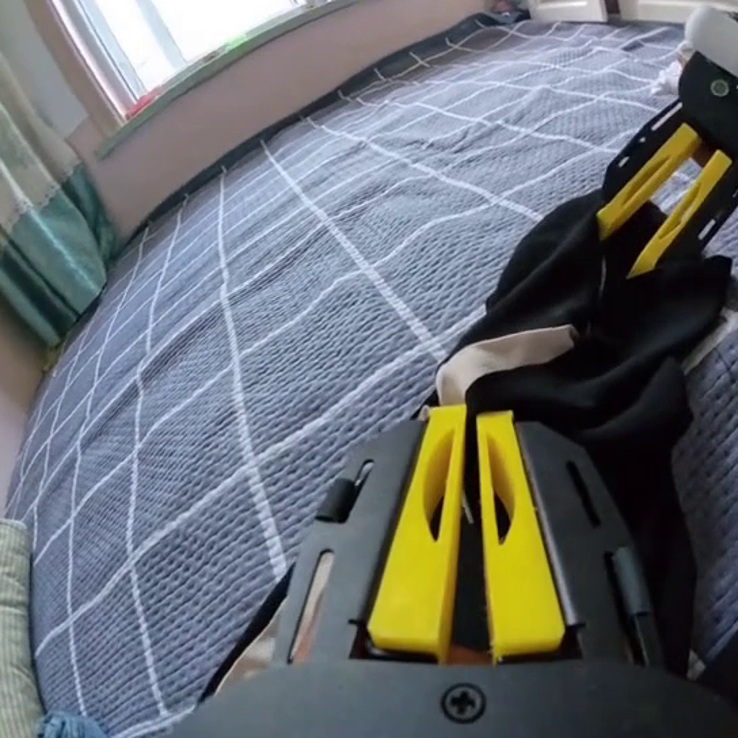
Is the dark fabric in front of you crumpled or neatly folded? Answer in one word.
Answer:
Crumpled
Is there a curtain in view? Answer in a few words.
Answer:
Yes, on the left.
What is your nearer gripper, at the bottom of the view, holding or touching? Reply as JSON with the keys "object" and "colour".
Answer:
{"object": "cloth or garment", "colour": "black"}
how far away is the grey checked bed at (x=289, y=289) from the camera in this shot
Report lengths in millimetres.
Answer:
535
